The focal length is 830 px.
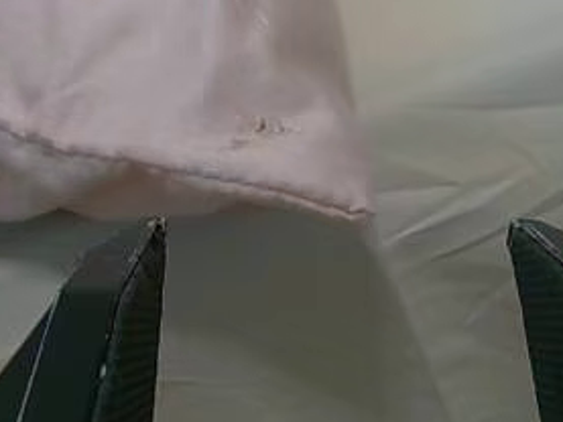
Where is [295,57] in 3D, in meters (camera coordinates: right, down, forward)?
(0.004, -0.040, 0.206)

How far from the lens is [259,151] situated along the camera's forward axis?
192 mm

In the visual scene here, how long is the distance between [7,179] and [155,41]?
0.058 meters

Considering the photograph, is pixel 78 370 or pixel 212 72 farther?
pixel 212 72

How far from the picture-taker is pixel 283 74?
0.658 feet

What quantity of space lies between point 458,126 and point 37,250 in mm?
154

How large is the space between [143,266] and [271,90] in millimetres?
105

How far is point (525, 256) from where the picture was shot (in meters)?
0.111

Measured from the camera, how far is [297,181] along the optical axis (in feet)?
0.635

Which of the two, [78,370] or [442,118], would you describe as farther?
[442,118]

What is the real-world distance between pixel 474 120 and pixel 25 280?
0.169 metres

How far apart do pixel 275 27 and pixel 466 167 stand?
100 millimetres

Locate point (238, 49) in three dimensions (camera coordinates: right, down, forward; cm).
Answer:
(-1.0, -4.0, 19.4)

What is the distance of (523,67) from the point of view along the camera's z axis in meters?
0.263

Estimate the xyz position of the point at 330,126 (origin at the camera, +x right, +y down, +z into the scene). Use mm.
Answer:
(12, -22, 207)

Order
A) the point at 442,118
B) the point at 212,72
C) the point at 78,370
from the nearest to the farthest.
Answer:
1. the point at 78,370
2. the point at 212,72
3. the point at 442,118

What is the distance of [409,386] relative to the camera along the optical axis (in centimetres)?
33.4

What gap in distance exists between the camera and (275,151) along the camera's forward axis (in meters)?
0.194

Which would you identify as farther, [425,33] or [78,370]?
[425,33]

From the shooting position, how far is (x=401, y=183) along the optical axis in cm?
27.2

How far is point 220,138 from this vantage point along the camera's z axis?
0.191 m

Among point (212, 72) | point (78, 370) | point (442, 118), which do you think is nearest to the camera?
point (78, 370)
